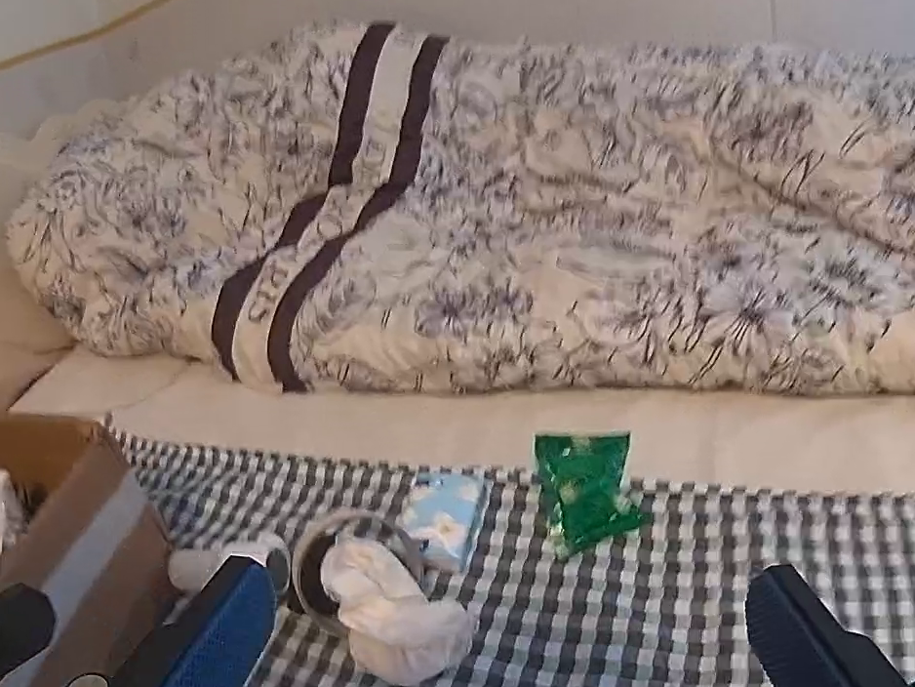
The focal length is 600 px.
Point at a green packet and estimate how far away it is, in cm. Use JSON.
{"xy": [587, 487], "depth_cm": 40.0}
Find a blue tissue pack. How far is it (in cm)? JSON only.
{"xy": [451, 511], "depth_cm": 41.3}
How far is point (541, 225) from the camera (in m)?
0.663
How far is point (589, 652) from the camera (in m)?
0.329
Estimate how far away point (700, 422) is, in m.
0.482
